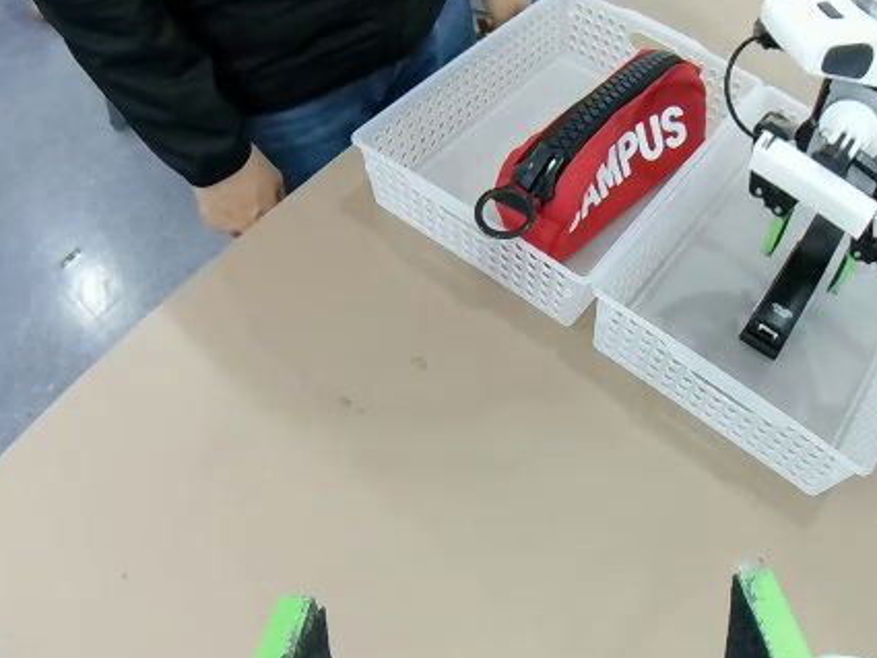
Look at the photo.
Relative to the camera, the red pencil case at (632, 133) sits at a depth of 55.9 centimeters.
